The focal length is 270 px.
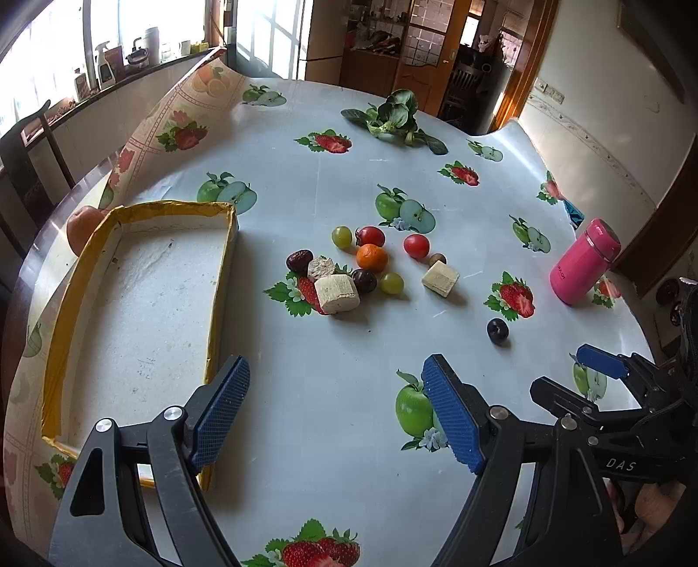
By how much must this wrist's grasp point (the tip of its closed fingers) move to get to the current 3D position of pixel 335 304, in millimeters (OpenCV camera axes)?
(0, -18, 120)

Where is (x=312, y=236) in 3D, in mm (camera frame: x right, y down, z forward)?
(-29, -61, 324)

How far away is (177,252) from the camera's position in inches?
11.09

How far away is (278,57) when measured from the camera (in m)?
1.119

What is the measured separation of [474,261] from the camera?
13.08 inches

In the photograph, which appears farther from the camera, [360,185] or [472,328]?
[360,185]

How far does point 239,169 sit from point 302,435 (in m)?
0.355

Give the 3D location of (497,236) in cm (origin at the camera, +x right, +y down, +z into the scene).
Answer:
(25.9, -7.9, 36.9)

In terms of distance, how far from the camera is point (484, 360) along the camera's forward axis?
0.814 ft

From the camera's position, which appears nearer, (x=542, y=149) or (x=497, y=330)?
(x=497, y=330)

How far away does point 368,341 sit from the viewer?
0.255 meters

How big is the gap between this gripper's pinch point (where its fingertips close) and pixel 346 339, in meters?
0.125

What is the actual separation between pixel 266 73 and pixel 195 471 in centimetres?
182.4

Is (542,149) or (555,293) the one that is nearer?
(555,293)

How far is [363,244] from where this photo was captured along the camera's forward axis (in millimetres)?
307

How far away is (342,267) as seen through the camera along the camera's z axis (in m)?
0.305

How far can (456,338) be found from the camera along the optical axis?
26.3 cm

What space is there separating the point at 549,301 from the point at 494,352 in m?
0.156

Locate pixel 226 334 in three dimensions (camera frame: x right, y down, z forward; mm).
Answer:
(-105, 46, 241)

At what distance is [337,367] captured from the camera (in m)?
0.236

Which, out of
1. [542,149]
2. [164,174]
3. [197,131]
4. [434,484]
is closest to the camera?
[434,484]

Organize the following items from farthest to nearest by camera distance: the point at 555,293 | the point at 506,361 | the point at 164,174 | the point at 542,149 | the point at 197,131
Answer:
the point at 542,149
the point at 197,131
the point at 164,174
the point at 555,293
the point at 506,361

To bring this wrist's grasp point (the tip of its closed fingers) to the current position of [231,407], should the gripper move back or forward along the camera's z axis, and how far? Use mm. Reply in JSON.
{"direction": "back", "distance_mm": 34}

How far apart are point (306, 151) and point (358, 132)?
0.123 m

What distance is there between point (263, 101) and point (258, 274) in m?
0.380

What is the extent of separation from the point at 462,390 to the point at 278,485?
17.1cm

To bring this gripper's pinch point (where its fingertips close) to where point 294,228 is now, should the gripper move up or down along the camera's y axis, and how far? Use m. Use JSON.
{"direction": "up", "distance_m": 0.106}
